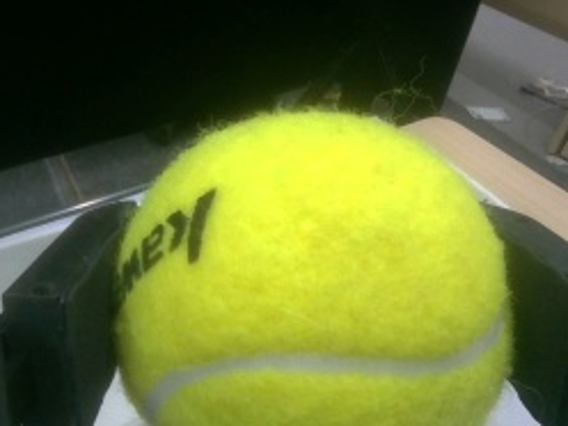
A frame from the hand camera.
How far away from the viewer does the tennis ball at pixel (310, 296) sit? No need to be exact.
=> Close to 0.05 meters.
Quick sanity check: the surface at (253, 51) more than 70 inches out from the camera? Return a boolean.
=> false
